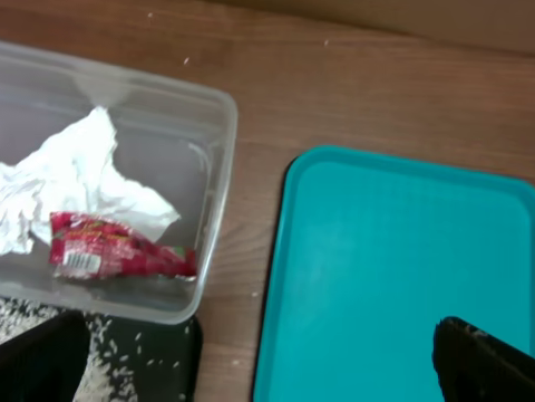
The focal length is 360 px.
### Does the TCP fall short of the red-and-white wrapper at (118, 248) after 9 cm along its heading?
yes

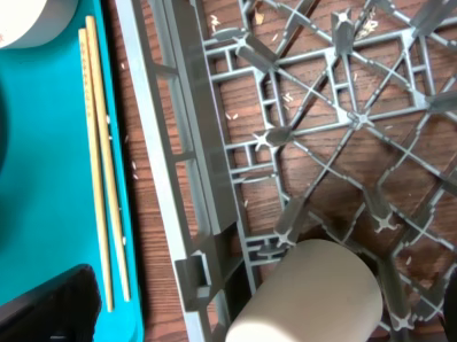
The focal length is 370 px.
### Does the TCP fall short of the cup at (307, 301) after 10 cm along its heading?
no

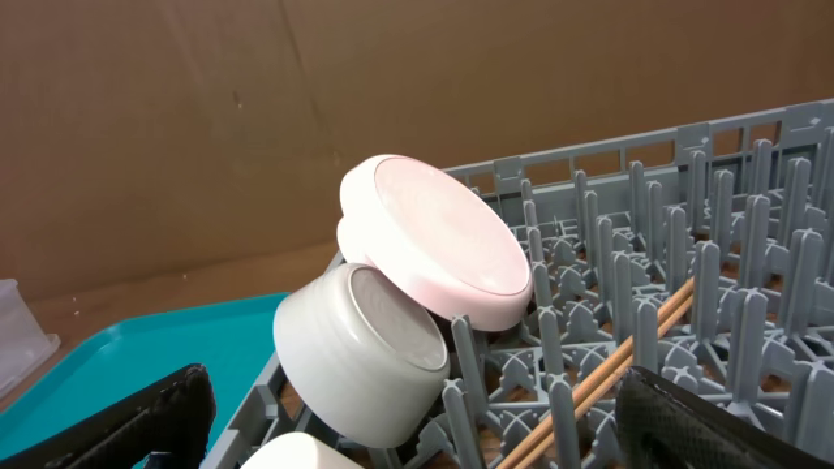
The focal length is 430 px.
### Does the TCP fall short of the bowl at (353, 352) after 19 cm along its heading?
no

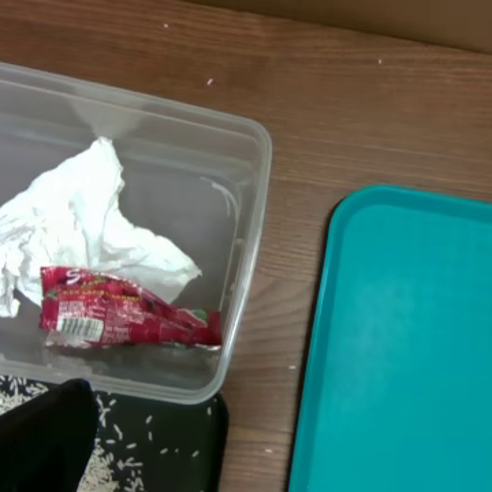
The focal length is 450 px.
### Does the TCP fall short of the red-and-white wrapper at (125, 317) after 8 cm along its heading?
yes

